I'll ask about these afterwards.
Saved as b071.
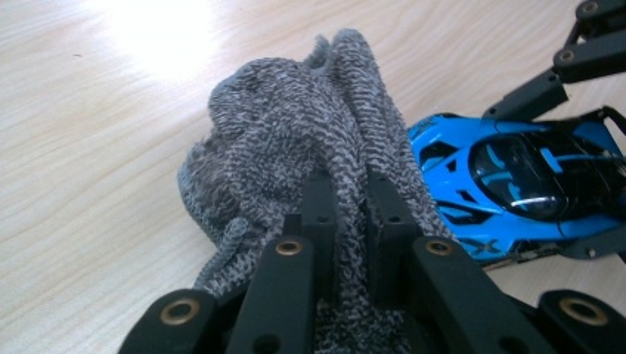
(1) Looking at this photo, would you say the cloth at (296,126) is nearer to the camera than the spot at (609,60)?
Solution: yes
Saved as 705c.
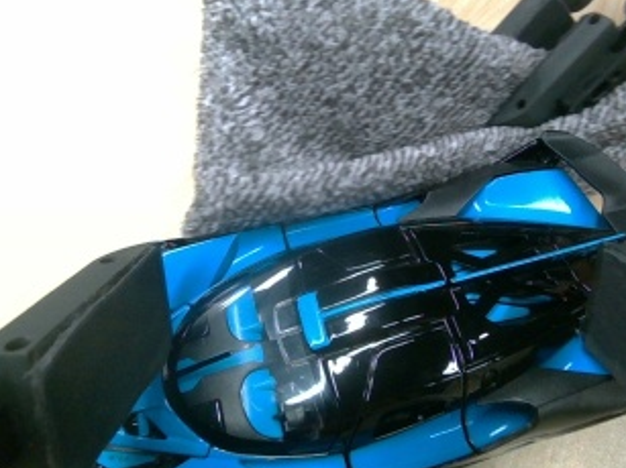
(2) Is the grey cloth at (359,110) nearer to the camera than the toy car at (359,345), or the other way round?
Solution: the toy car
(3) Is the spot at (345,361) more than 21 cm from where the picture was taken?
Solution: no
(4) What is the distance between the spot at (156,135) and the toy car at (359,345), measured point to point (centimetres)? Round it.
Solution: 11 cm
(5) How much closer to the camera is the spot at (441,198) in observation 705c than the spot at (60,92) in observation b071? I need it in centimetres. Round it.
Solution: 10 cm
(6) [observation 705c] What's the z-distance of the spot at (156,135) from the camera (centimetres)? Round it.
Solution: 16 cm
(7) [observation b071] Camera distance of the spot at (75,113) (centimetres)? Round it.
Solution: 20 cm
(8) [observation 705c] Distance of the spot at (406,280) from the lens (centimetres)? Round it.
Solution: 9 cm
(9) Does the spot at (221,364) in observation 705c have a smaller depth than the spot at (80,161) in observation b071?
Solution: yes
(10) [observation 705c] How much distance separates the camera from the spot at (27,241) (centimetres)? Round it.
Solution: 14 cm
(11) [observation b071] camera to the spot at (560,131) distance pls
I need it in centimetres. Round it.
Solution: 15 cm
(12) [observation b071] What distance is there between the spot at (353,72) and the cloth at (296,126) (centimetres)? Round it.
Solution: 3 cm
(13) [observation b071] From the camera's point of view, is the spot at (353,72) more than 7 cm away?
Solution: yes
